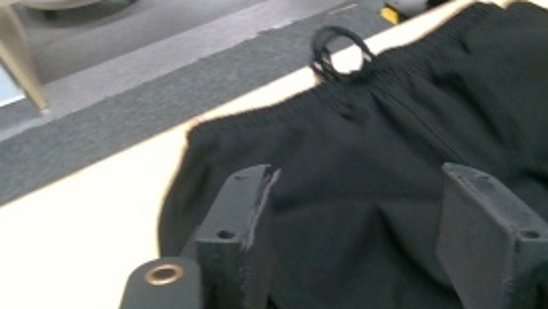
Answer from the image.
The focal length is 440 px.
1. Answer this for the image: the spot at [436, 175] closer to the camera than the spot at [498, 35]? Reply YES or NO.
YES.
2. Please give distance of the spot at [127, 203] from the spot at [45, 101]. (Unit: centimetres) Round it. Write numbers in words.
One hundred twenty-one centimetres.
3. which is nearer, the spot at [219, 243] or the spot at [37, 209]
The spot at [219, 243].
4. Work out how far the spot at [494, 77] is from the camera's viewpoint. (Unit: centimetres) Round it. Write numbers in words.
Thirty-five centimetres.
